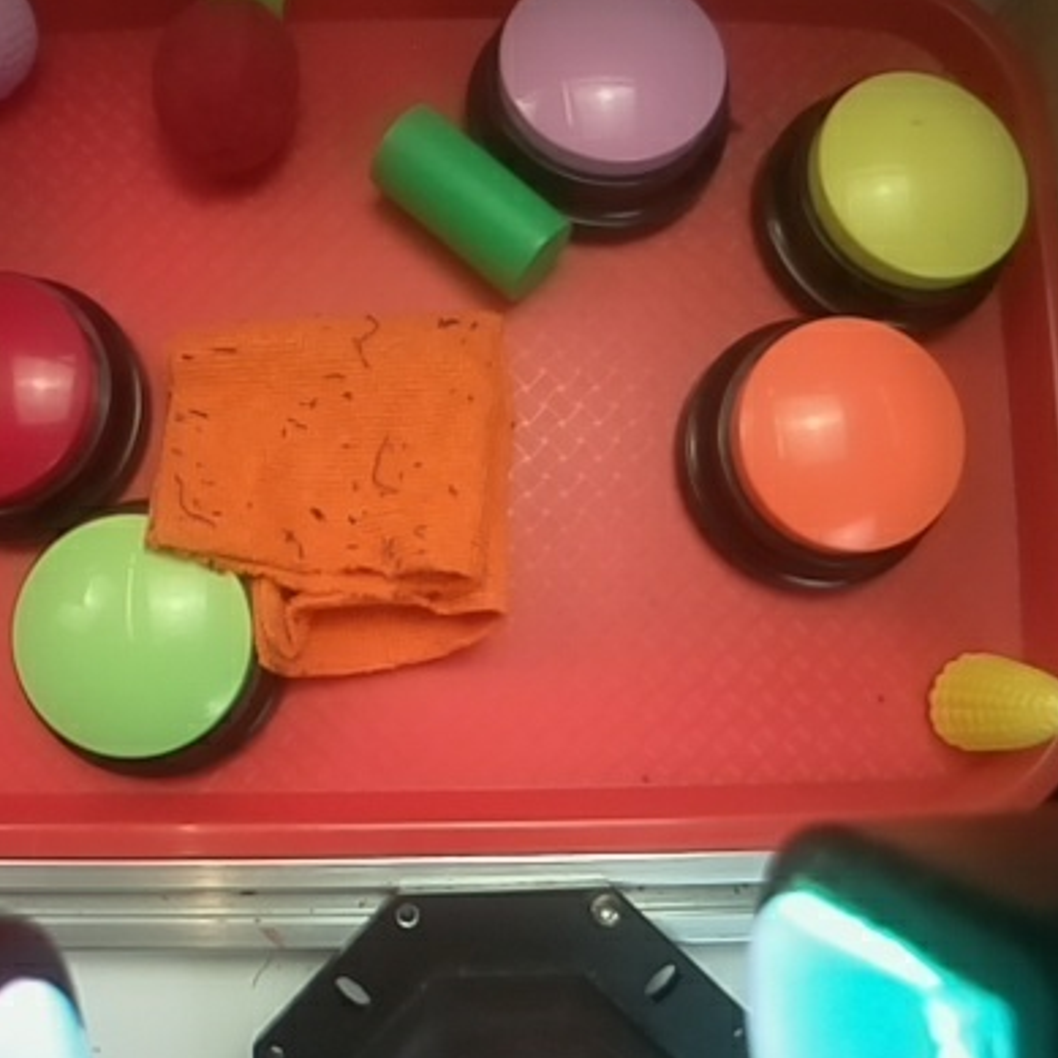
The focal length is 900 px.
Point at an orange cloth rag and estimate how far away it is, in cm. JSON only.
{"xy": [341, 485], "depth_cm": 27.2}
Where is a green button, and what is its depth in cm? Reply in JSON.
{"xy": [134, 637], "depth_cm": 25.3}
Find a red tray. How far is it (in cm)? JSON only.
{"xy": [689, 719], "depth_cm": 29.1}
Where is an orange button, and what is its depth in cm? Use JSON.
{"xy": [844, 433], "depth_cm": 26.2}
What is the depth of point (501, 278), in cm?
28.2
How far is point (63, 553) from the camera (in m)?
0.254
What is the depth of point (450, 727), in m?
0.289
